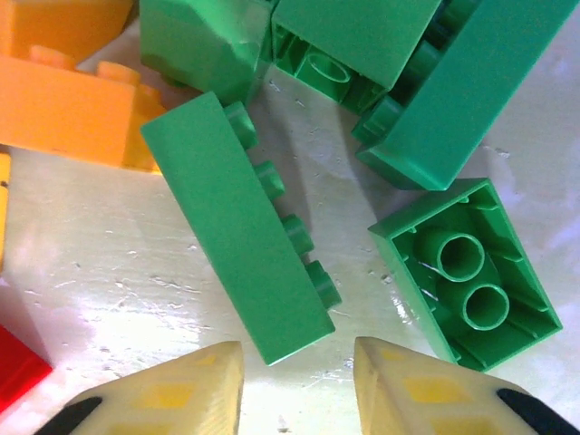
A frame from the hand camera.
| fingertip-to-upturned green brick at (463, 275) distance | 49 millimeters |
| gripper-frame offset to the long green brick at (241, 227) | left 14 millimeters, up 35 millimeters, forward 6 millimeters |
